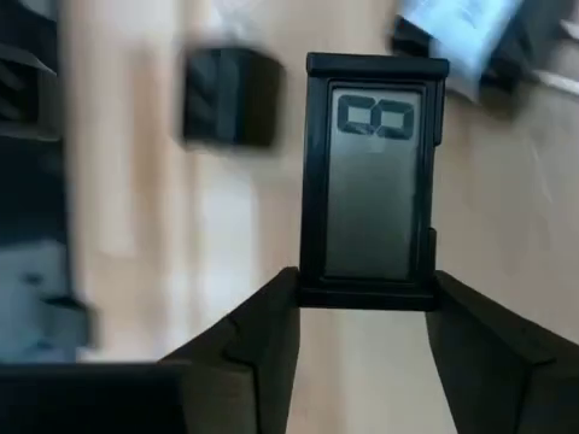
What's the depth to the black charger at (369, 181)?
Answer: Approx. 9.2 cm.
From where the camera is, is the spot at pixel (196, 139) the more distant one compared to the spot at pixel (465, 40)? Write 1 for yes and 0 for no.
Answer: 1
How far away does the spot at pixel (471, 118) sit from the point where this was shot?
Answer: Approx. 12.2 cm.
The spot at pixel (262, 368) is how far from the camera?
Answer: Approx. 6.4 cm.
